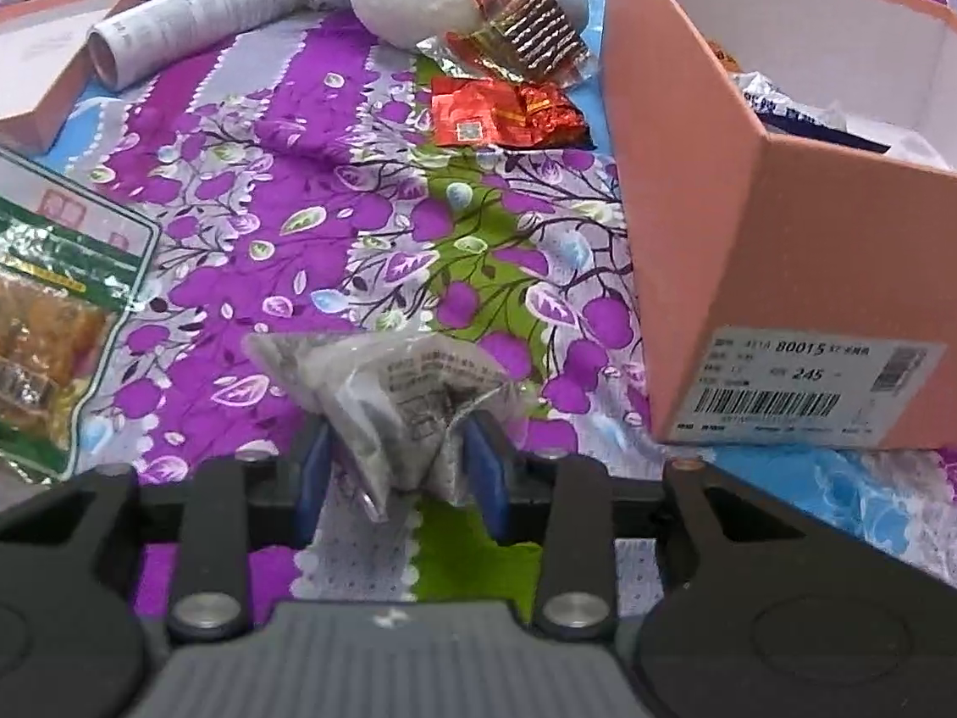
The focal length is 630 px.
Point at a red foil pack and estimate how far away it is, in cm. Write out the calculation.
Location: (470, 112)
Opposite edges: (431, 110), (581, 116)
Span in pixels = √((581 − 431)² + (116 − 110)²) = 150 px
Actual span ≈ 9.4 cm
Distance = focal length × actual span / span in pixels = 630 × 9.4 / 150 = 39.5 cm
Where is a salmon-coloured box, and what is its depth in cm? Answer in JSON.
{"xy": [828, 295], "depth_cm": 14.4}
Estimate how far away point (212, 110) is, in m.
0.406
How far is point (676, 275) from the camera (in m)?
0.194
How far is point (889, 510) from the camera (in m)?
0.163
